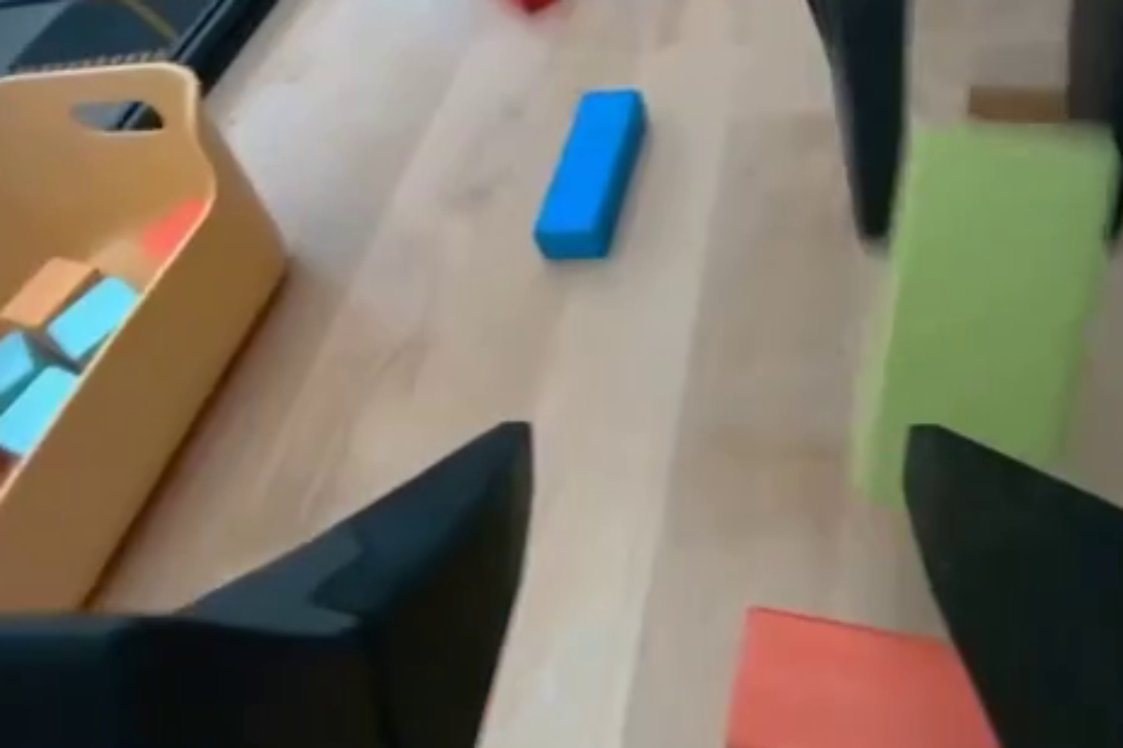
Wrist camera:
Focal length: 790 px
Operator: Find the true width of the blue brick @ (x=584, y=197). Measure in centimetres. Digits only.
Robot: 2.7
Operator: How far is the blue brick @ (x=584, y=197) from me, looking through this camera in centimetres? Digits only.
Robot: 27.9
